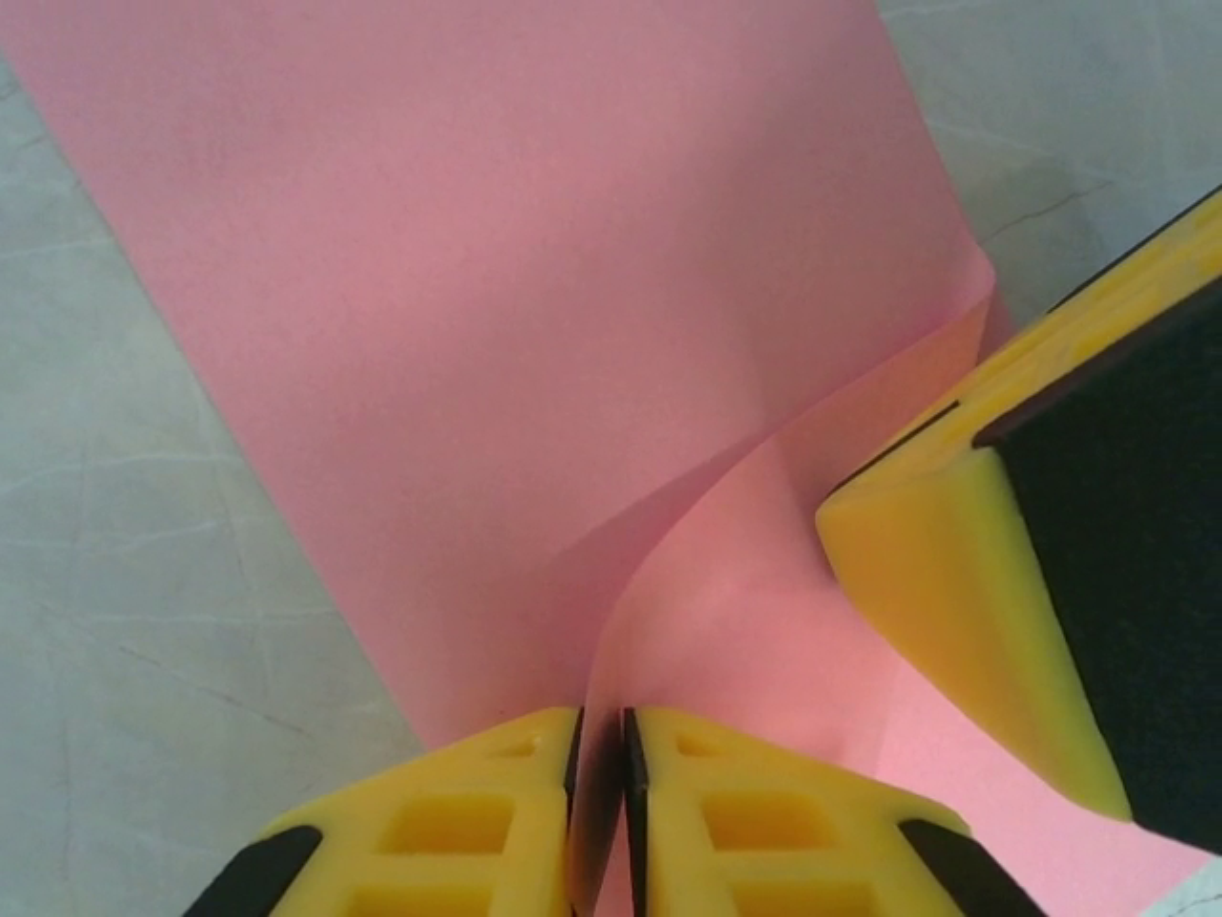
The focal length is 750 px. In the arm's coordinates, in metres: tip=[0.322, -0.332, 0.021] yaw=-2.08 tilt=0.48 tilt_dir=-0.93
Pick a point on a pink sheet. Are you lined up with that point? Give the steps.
Pink sheet: pixel (499, 268)
Going straight down, the gripper lands at: (606, 744)
Offset right in the image: about -0.013 m
Offset up in the image: about 0.058 m
Image right, in the arm's axes = (cos(yaw), sin(yaw)) = (cos(-2.08), sin(-2.08)) = (-0.487, -0.873)
Image up, in the arm's axes = (-sin(yaw), cos(yaw)) = (0.873, -0.487)
Move = offset right * image right + offset up * image up = -0.013 * (-0.487, -0.873) + 0.058 * (0.873, -0.487) = (0.057, -0.017) m
New position = tip + move = (0.322, -0.332) + (0.057, -0.017) = (0.379, -0.349) m
Distance to move = sqrt(0.057^2 + (-0.017)^2) = 0.059 m
Lined up (within 0.02 m)? 0.059 >= 0.02, so no
